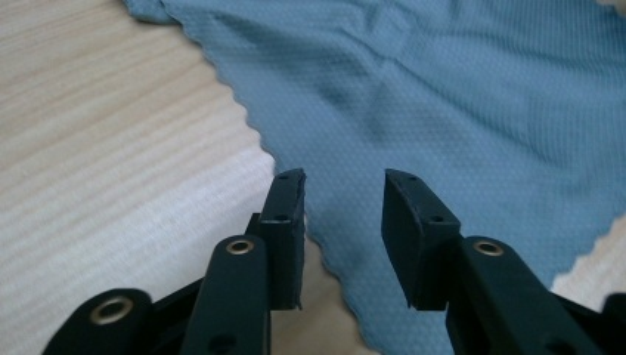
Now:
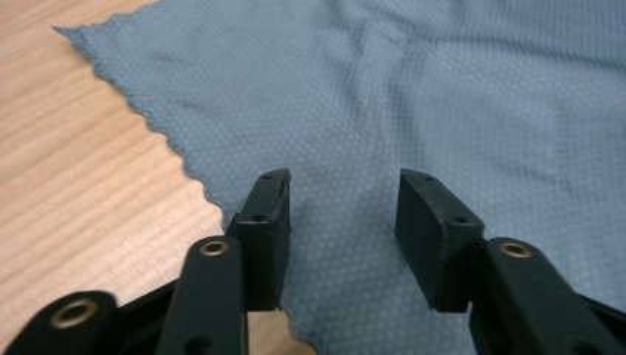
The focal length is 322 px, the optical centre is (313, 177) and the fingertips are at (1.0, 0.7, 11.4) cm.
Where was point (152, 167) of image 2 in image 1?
[207, 134]
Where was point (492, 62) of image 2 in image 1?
[478, 55]
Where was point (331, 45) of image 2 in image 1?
[346, 19]
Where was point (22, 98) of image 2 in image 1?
[79, 59]
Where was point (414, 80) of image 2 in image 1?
[414, 64]
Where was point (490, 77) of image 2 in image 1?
[476, 67]
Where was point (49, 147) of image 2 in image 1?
[109, 107]
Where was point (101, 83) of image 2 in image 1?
[155, 53]
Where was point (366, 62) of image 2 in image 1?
[374, 41]
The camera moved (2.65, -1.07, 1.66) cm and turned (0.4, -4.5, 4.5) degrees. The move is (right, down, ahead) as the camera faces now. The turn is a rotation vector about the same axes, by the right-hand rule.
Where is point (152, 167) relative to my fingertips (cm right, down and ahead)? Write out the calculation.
In image 1: (207, 134)
Lens distortion: small
With the camera's turn undone = (207, 134) rotated by (-0.4, 4.5, -4.5) degrees = (232, 145)
Parallax in x = 232 - 152 = 80 px
Pixels from centre = 232 - 313 = -81 px
Depth = (focal length · move right - pixels from centre · move ahead) / parallax = (322 · 2.65 - (-81) · 1.66) / 80 = (853.3 - (-134.46)) / 80 = 987.76 / 80 = 12.3 cm
Right of the camera = (x - centre x) · depth / focal length = (152 - 313) · 12.3 / 322 = -6.2 cm
Down from the camera = (y - centre y) · depth / focal length = (167 - 177) · 12.3 / 322 = -0.4 cm
From the fingertips = (right, down, depth) - fingertips = (-6.2, -0.4, 12.3) - (1.0, 0.7, 11.4) = (-7.2, -1.1, 0.9) cm
Would closing now pinch that exact spot? no
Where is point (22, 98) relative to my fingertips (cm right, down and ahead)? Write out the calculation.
In image 1: (79, 59)
Lens distortion: small
With the camera's turn undone = (79, 59) rotated by (-0.4, 4.5, -4.5) degrees = (108, 84)
Parallax in x = 108 - 22 = 86 px
Pixels from centre = 108 - 313 = -205 px
Depth = (focal length · move right - pixels from centre · move ahead) / parallax = (322 · 2.65 - (-205) · 1.66) / 86 = (853.3 - (-340.3)) / 86 = 1193.6 / 86 = 13.9 cm
Right of the camera = (x - centre x) · depth / focal length = (22 - 313) · 13.9 / 322 = -12.6 cm
Down from the camera = (y - centre y) · depth / focal length = (98 - 177) · 13.9 / 322 = -3.4 cm
From the fingertips = (right, down, depth) - fingertips = (-12.6, -3.4, 13.9) - (1.0, 0.7, 11.4) = (-13.6, -4.1, 2.5) cm
Would closing now pinch that exact spot? no
